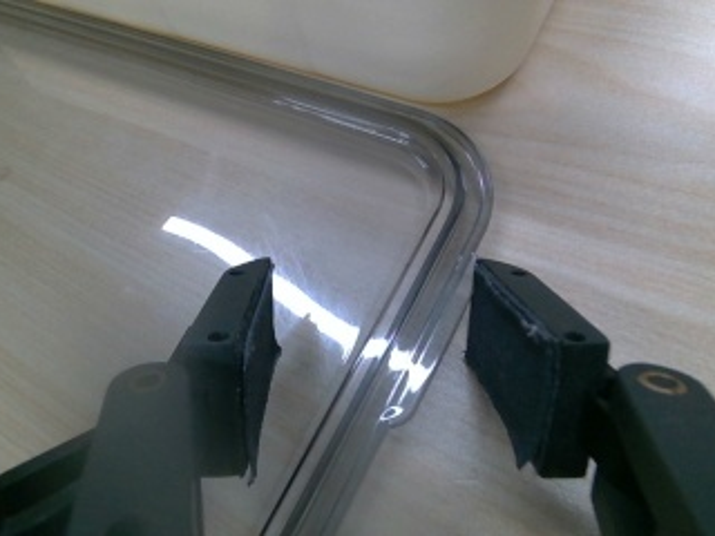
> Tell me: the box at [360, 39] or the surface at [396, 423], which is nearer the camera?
The surface at [396, 423]
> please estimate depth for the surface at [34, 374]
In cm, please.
12.1 centimetres
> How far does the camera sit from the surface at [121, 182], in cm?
14.6 centimetres
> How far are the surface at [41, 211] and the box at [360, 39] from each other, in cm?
10.9 centimetres
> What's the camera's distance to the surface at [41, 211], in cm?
14.5 centimetres
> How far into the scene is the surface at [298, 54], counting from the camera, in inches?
5.7 inches
